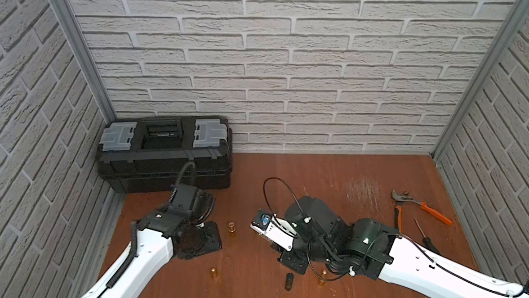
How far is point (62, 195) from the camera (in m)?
0.879
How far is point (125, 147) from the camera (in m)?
0.996
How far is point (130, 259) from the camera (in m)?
0.497
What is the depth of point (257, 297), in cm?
88.9
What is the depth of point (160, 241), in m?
0.541
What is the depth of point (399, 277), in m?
0.465
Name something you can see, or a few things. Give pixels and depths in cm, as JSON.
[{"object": "black plastic toolbox", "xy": [146, 153], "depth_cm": 99.0}, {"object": "orange handled pliers", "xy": [404, 198], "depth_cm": 108.7}]
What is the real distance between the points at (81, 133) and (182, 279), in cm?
52.4
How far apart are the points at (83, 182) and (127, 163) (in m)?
0.150
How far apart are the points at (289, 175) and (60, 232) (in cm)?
72.0
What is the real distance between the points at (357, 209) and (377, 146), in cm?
31.4
